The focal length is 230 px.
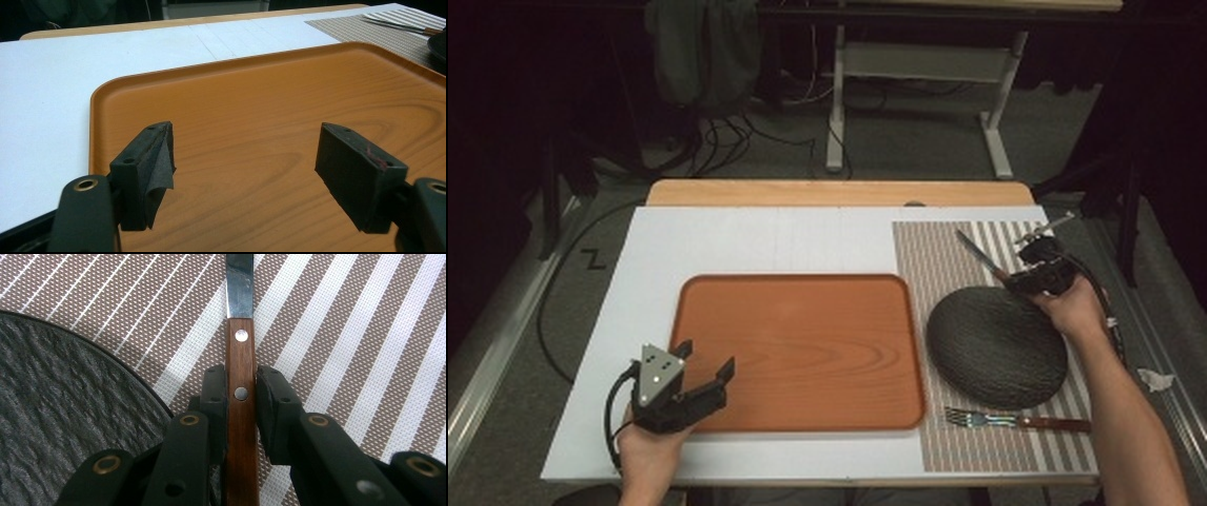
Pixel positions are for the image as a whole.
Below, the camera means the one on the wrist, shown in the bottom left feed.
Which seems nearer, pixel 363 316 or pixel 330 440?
pixel 330 440

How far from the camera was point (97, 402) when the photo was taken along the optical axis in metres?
0.091

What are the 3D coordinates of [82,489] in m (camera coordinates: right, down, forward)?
(-0.031, 0.024, 0.050)

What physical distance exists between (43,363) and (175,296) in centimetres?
6.5

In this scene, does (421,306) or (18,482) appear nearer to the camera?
(18,482)

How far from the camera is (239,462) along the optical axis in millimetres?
86

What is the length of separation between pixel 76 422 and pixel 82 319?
0.052 m

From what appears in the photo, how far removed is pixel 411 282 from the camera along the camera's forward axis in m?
0.132

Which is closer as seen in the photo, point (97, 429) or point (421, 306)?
point (97, 429)

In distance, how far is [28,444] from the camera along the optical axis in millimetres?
92

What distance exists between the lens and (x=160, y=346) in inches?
4.48

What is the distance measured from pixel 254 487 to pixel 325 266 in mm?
123

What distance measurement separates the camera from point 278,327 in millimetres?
122

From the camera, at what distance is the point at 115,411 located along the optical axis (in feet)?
0.296

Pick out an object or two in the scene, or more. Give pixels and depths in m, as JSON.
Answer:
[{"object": "plate", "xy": [58, 411], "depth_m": 0.092}, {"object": "wooden handle", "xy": [241, 411], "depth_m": 0.091}]

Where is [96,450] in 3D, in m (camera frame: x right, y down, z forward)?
(-0.051, 0.029, 0.091)

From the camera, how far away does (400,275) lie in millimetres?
132

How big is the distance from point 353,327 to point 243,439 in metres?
0.090
